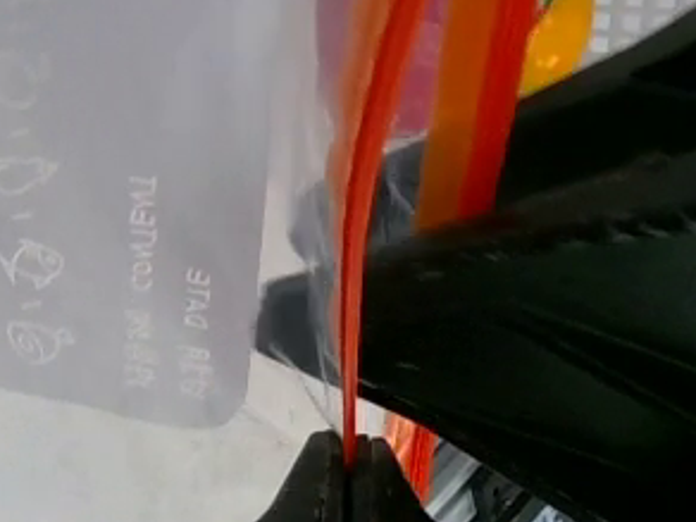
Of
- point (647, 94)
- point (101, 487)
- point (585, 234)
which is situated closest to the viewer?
point (585, 234)

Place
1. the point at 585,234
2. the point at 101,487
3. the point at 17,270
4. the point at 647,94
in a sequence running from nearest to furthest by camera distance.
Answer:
the point at 585,234 → the point at 647,94 → the point at 17,270 → the point at 101,487

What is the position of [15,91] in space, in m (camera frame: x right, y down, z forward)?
(-0.102, -0.052, 0.292)

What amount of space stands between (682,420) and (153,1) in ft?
0.80

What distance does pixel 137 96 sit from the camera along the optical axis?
0.32 m

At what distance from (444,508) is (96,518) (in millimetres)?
230

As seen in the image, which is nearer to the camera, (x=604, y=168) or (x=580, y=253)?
(x=580, y=253)

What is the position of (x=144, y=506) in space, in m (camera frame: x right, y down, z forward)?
(-0.082, 0.098, 0.367)

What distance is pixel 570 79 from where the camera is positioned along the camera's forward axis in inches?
6.40

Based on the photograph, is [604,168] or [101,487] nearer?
[604,168]

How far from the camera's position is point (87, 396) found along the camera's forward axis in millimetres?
337

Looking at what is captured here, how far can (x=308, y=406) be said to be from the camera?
16.70 inches

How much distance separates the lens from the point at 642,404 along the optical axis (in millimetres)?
135

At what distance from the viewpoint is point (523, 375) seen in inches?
5.49

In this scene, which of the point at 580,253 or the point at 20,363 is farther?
the point at 20,363

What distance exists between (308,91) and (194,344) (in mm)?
112

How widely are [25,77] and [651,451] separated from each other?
0.752 ft

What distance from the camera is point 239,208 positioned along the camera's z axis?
369 millimetres

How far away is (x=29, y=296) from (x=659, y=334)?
23.5cm

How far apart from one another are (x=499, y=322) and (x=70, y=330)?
224 mm

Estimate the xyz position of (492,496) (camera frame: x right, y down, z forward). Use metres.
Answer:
(0.085, 0.140, 0.540)

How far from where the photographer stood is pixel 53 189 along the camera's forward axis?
1.012 ft

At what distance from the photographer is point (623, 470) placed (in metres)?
0.14
